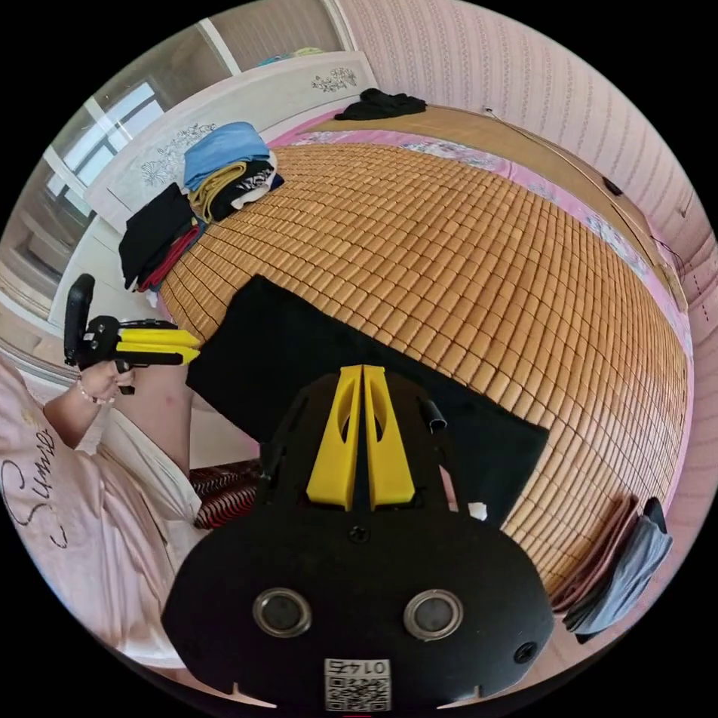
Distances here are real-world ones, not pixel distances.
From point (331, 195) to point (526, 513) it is 75.6cm.
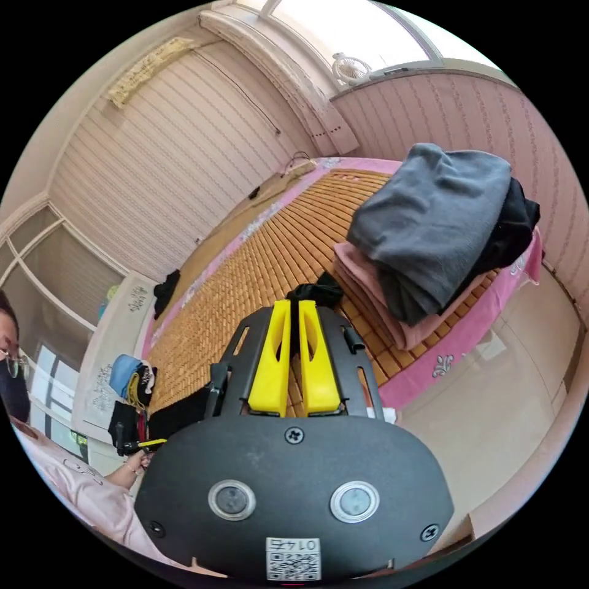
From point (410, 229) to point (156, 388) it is 105.2cm.
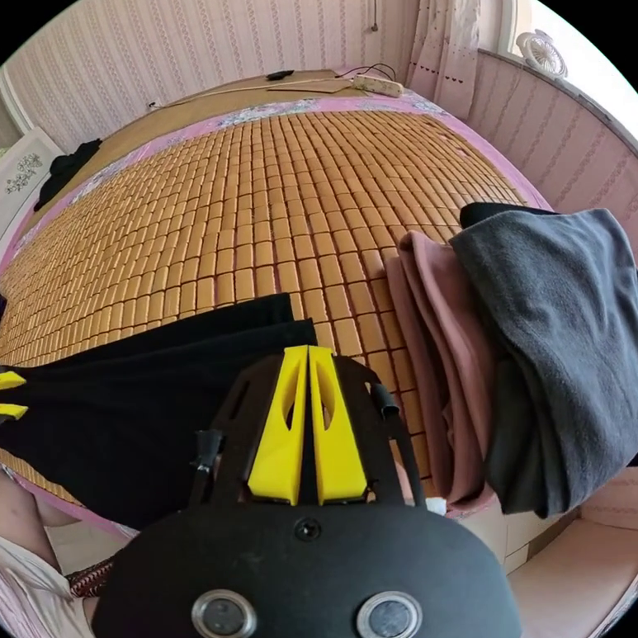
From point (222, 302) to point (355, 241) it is 14.7cm.
